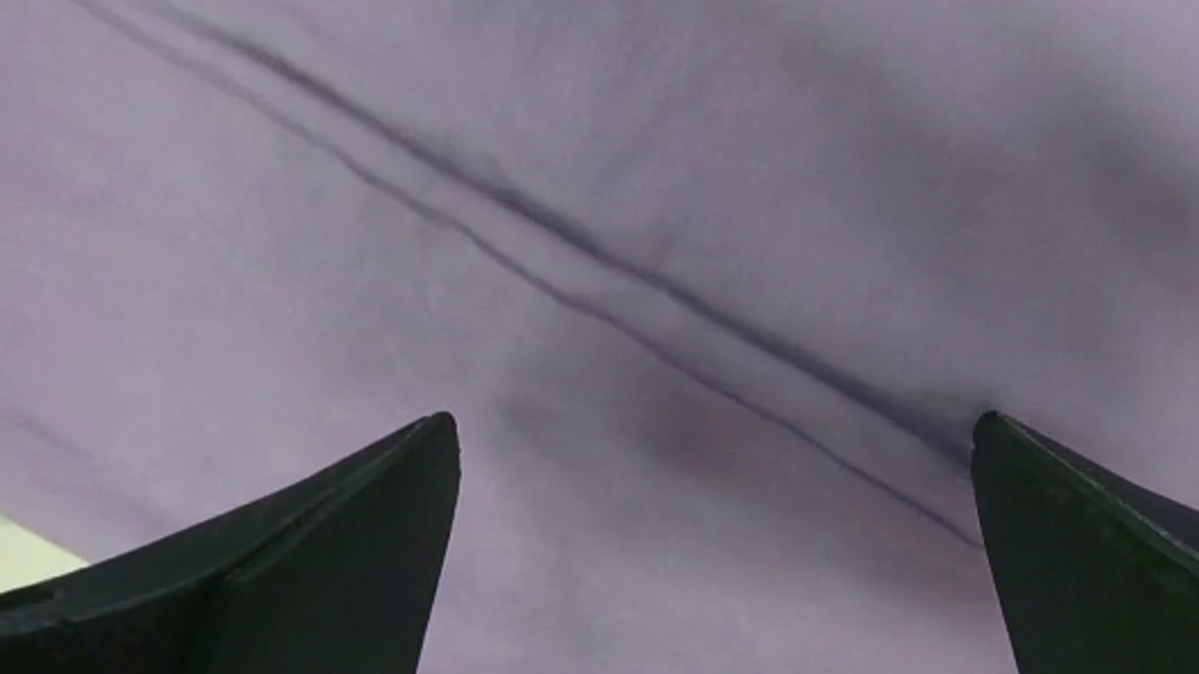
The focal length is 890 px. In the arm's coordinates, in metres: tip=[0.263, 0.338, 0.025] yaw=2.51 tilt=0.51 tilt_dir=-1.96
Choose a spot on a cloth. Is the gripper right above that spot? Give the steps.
Cloth: at (720, 132)
Going straight down, the gripper lands at: (724, 399)
Offset right in the image ≈ 0.000 m
Offset up in the image ≈ 0.049 m
Image right, in the arm's axes = (cos(yaw), sin(yaw)) = (cos(2.51), sin(2.51)) = (-0.807, 0.590)
Image up, in the arm's axes = (-sin(yaw), cos(yaw)) = (-0.590, -0.807)
Move = offset right · image right + offset up · image up = 0.000 · (-0.807, 0.590) + 0.049 · (-0.590, -0.807) = (-0.029, -0.040) m
Target = tip + move = (0.263, 0.338) + (-0.029, -0.040) = (0.234, 0.298) m
Distance to move = √((-0.029)² + (-0.040)²) = 0.049 m
Lined up (within 0.02 m)? 0.049 ≥ 0.02, so no
